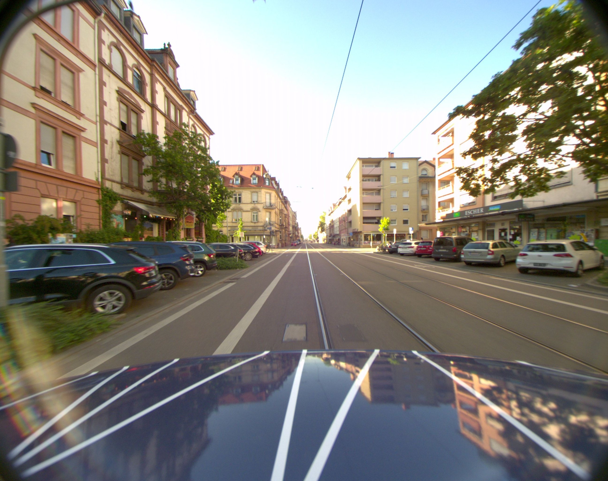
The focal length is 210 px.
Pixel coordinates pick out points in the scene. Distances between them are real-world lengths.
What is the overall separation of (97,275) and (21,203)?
9.77 m

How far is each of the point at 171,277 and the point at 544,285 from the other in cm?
1342

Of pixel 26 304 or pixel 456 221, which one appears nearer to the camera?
pixel 26 304

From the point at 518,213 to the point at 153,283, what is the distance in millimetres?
22085

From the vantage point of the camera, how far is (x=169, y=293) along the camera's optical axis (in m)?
7.10

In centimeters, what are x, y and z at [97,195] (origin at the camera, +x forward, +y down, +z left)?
(1279, -285, 1241)

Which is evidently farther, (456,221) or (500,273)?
(456,221)

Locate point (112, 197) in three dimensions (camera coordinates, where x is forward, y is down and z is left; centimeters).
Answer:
(1350, -287, 1216)

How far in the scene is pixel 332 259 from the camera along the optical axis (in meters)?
18.1

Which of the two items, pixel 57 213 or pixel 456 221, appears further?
pixel 456 221

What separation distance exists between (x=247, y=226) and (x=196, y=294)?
3687 centimetres

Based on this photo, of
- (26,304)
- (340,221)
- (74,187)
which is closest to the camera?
(26,304)

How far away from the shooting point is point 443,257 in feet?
48.3

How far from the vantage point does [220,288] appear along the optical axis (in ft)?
27.6

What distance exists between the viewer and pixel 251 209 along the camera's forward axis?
42.8 metres

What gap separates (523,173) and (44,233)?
21.5 m

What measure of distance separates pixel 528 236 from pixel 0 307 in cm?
2631

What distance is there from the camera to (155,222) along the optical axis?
17.3m

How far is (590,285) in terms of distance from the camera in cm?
716

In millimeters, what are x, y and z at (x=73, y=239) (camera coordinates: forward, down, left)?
(10015, -159, 10870)

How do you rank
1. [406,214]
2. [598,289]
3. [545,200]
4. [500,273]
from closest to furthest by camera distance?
[598,289]
[500,273]
[545,200]
[406,214]

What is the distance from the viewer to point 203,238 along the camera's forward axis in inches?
856

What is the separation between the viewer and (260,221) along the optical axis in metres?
42.8
